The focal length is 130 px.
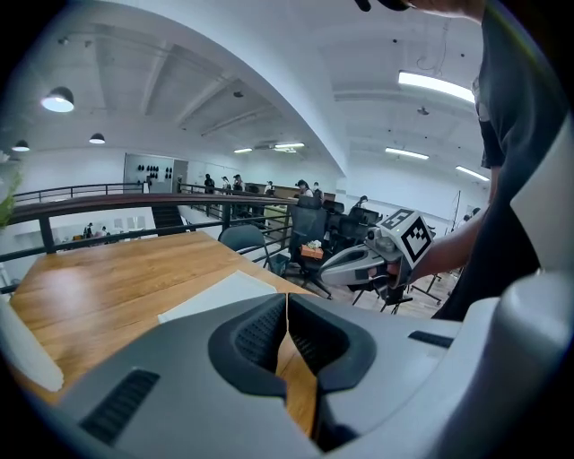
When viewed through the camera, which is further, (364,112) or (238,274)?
(364,112)

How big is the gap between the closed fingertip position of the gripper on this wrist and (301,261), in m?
1.352

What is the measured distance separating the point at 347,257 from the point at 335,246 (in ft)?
5.380

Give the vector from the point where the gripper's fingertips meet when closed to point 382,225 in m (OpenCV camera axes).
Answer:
(0.168, -0.061, 0.116)

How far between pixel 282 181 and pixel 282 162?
2.957 feet

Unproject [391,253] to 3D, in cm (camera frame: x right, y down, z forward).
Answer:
(16.3, 3.8, 18.4)

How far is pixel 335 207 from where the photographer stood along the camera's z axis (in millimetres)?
2096

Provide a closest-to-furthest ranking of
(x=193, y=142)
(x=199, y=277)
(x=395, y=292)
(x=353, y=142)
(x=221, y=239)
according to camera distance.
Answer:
(x=395, y=292), (x=199, y=277), (x=221, y=239), (x=353, y=142), (x=193, y=142)

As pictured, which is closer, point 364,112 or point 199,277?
point 199,277

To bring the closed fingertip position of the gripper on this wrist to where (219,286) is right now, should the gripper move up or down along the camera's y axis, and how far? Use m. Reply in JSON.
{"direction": "down", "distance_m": 0.095}

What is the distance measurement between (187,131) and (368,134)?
7.452 meters

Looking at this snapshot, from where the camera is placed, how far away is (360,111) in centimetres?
264.6

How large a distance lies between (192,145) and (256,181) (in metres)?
3.709

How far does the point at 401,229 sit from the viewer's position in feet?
0.558

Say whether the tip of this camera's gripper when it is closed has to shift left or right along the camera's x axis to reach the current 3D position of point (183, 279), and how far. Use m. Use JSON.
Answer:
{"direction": "left", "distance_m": 0.375}

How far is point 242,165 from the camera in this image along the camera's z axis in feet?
22.149

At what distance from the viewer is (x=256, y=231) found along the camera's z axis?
1.155 meters

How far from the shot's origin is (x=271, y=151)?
607.0cm

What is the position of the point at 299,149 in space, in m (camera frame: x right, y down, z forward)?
(0.470, -3.595, 5.534)

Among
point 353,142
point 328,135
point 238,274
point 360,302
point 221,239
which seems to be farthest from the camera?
point 353,142

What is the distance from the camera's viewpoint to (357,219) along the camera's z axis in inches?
58.26

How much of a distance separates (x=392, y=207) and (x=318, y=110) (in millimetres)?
4433

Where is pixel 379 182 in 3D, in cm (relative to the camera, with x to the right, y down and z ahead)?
(349.6, -181.1, 448.2)

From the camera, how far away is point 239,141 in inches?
224.64

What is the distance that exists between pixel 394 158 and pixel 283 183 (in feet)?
15.552

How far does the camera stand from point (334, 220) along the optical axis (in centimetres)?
219.6

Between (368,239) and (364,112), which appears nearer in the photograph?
(368,239)
